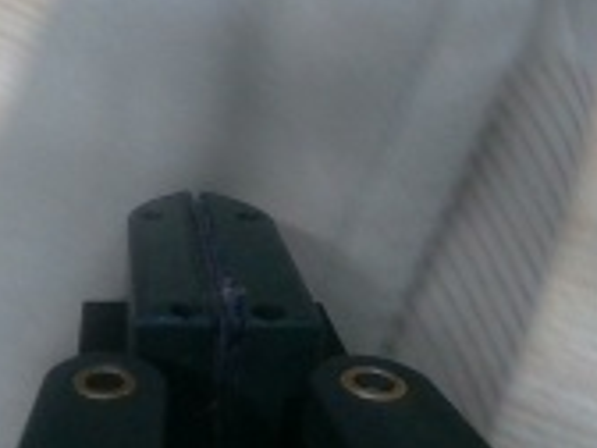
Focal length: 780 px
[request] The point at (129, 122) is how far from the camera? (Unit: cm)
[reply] 13.9 centimetres.
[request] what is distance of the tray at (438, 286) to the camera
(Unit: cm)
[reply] I can't tell, because I don't see any tray.
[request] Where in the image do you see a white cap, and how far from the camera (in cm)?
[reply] I don't see any white cap in this image.
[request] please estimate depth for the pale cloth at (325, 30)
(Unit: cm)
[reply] 14.8 centimetres.
